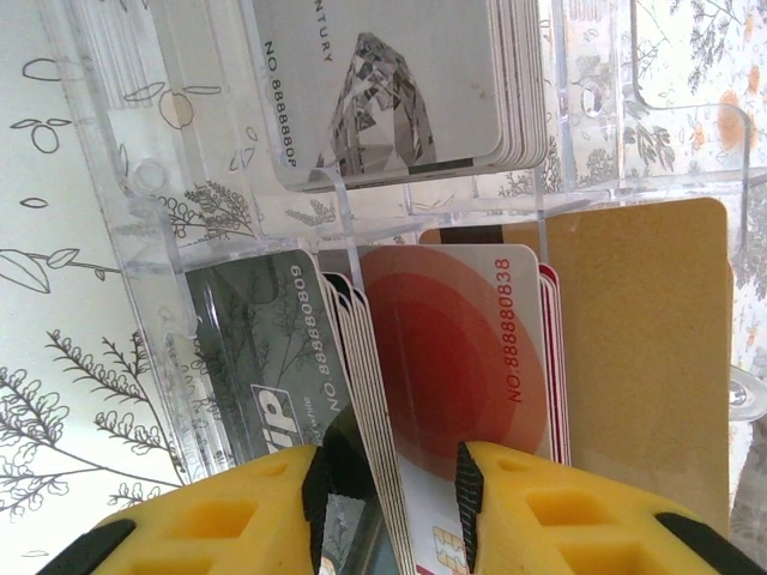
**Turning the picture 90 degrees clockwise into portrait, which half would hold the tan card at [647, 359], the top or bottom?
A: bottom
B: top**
A

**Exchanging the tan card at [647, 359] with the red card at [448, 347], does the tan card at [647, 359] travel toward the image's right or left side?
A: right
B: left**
B

